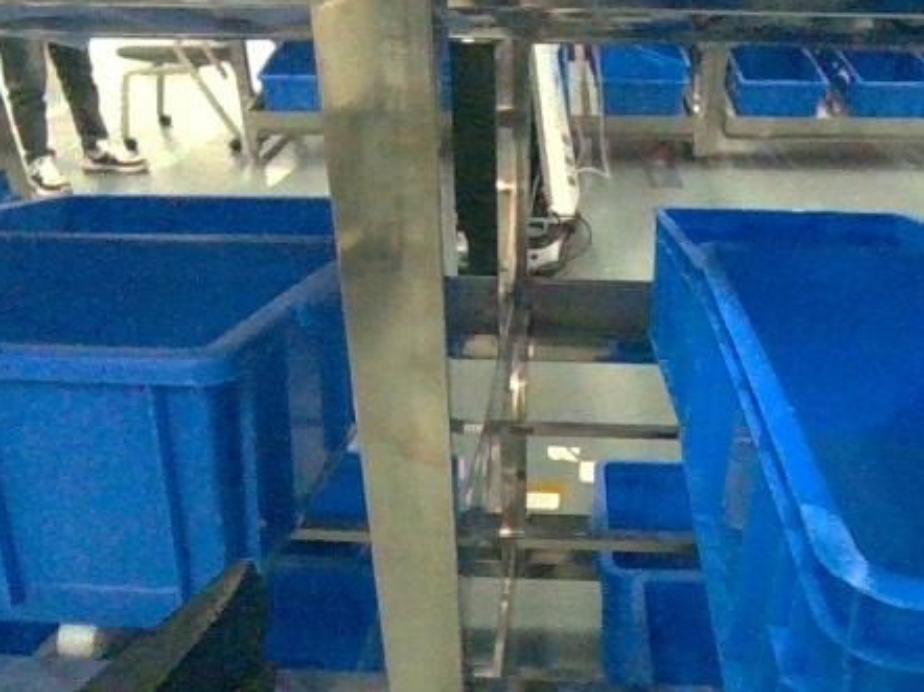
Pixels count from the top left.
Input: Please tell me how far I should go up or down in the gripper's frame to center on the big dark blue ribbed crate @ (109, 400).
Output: 6.5 in down
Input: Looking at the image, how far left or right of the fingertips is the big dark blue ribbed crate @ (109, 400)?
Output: 9.2 in left
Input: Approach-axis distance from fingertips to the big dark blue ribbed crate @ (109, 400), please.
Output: Roughly 11.8 in
